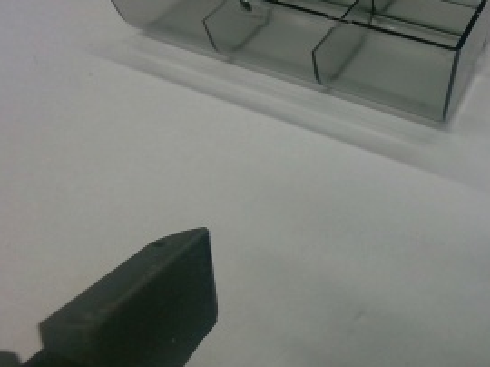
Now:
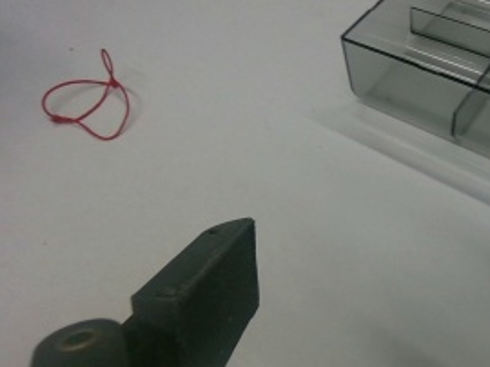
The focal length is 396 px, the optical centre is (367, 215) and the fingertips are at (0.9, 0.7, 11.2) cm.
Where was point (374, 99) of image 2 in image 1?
[155, 28]
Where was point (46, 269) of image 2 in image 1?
out of view
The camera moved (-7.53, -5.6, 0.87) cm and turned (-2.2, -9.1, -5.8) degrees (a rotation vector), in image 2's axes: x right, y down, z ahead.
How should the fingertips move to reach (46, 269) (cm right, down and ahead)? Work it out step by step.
In image 1: out of view, so can't triangulate
Depth by eye ~ 18.4 cm
Right of the camera ~ -15.1 cm
Down from the camera ~ 2.5 cm
Offset = (right, down, depth) - fingertips = (-15.1, 2.5, 18.4) - (0.9, 0.7, 11.2) = (-16.0, 1.8, 7.2) cm
Would closing now pinch that exact spot? no
